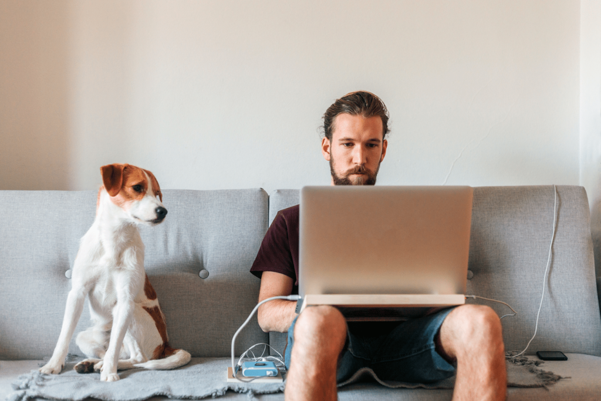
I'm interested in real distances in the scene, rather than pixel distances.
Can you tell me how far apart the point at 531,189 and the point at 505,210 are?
129mm

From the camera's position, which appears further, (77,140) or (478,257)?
(77,140)

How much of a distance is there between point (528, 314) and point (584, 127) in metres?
0.85

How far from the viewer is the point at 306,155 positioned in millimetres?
1792

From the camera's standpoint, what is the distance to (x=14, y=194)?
150cm

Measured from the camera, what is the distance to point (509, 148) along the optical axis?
1.80 meters

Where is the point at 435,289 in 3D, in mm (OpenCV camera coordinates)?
(292, 193, 952)

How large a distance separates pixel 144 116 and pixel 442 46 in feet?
4.12

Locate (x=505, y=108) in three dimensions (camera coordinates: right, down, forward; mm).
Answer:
(844, -379, 1809)

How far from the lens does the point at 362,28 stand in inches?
71.6

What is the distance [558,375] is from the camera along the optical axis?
1131mm

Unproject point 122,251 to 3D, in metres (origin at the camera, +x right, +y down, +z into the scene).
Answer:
(-0.49, 0.14, 1.21)

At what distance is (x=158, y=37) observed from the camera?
1.79 meters

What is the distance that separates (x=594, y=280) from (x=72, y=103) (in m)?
2.01

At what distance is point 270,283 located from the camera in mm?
1350

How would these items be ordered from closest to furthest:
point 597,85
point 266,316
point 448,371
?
point 448,371, point 266,316, point 597,85

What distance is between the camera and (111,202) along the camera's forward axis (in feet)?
3.92

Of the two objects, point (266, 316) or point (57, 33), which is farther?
point (57, 33)

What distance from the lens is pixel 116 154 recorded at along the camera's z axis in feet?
5.80

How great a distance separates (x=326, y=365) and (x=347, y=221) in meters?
0.30

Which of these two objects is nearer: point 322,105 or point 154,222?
point 154,222

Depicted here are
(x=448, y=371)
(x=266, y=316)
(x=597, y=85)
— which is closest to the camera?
(x=448, y=371)

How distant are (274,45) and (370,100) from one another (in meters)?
0.53
